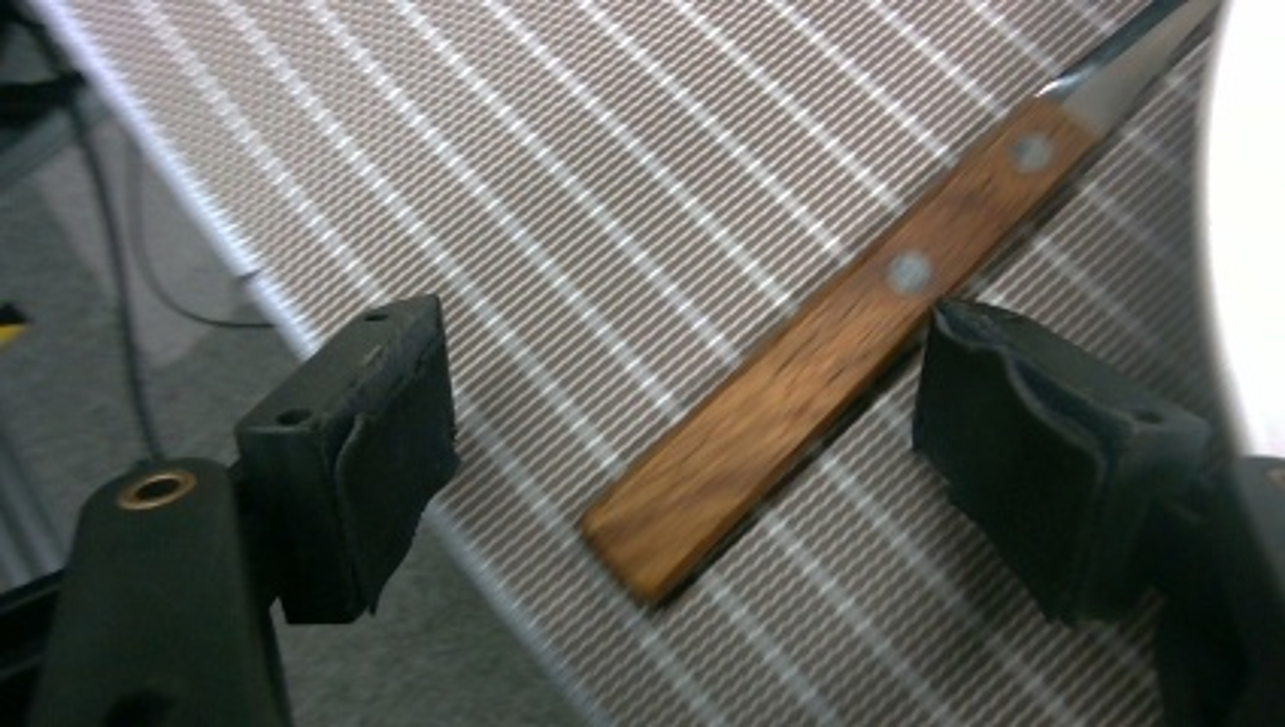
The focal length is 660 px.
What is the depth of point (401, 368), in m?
0.084
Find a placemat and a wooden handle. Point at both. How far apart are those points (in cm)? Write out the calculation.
Placemat: at (601, 168), depth ≈ 11.6 cm
Wooden handle: at (677, 486), depth ≈ 9.9 cm
Offset across the image ≈ 5.5 cm
Depth offset = 11.6 - 9.9 = 1.7 cm
Straight-line distance = √(offset across the image² + depth offset²) = √(5.5² + 1.7²) = 5.8 cm
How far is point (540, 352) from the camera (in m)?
0.110
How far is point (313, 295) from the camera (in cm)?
11.2
